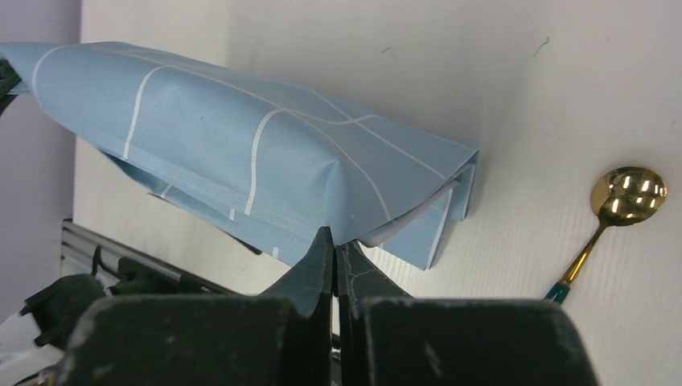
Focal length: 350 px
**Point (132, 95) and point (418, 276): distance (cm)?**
around 27 centimetres

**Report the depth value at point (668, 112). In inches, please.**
around 10 inches

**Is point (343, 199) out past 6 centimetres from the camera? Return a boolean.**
true

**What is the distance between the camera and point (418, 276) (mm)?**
around 336 millimetres

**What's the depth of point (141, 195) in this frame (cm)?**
around 55 centimetres

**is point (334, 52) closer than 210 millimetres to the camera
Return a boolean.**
false

